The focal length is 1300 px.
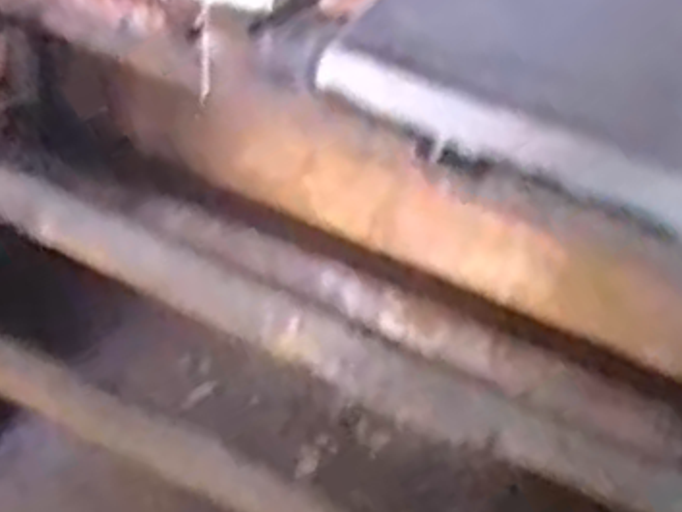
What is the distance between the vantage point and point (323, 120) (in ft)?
6.058

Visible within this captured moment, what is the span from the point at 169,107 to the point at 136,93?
0.054 m

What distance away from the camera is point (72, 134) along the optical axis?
6.641 ft

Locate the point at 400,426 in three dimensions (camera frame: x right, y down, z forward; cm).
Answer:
(8.1, 22.5, 176.7)

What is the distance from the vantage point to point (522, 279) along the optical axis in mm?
1691

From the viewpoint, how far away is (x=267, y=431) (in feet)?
5.876

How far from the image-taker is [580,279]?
1642mm

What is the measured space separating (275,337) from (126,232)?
0.628 ft

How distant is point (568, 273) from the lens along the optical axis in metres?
1.648

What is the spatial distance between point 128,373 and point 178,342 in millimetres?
83

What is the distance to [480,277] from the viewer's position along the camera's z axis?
5.667 ft

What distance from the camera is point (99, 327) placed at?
72.18 inches

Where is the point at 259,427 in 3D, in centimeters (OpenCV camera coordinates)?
(-10.9, 23.0, 178.9)

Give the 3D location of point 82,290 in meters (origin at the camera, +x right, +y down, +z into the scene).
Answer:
(-0.354, 0.045, 1.794)

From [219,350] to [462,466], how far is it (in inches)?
15.77

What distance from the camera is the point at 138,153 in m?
2.037
